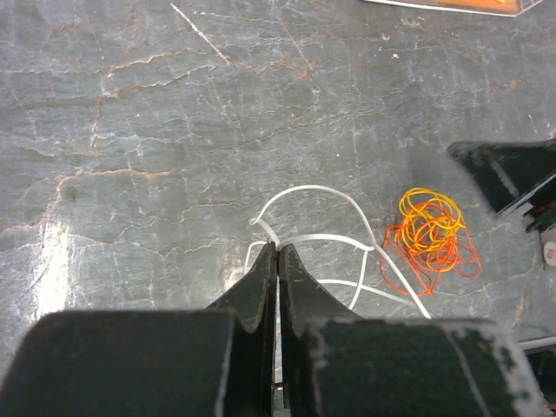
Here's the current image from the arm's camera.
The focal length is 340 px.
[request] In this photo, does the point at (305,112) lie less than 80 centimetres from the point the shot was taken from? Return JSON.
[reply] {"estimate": true}
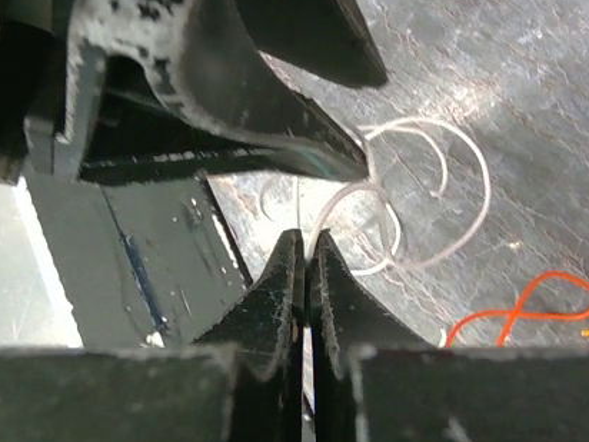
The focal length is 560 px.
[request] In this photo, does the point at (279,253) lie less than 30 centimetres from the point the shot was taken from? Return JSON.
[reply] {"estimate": true}
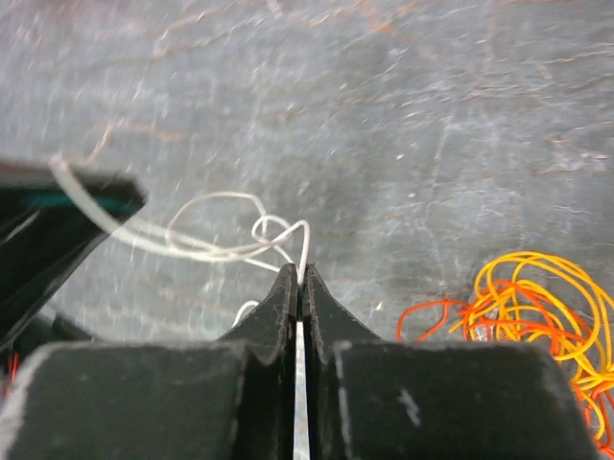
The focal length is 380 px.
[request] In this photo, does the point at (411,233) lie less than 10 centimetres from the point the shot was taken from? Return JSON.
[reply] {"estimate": false}
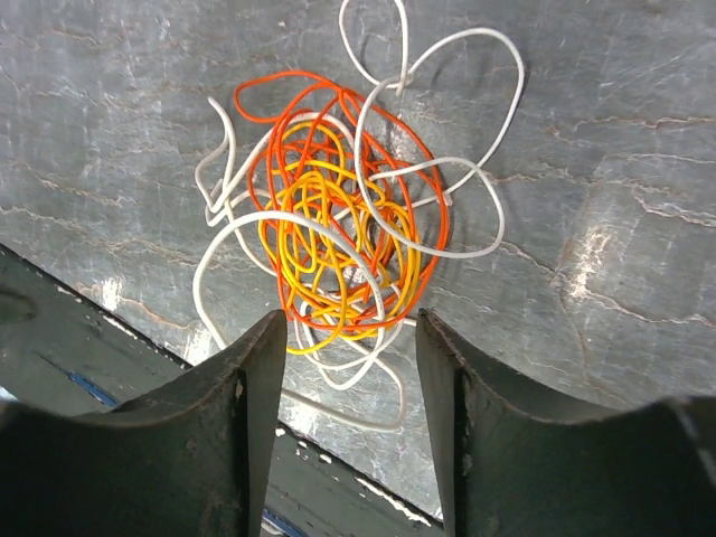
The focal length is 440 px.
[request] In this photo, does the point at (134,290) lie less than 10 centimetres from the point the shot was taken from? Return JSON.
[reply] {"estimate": false}
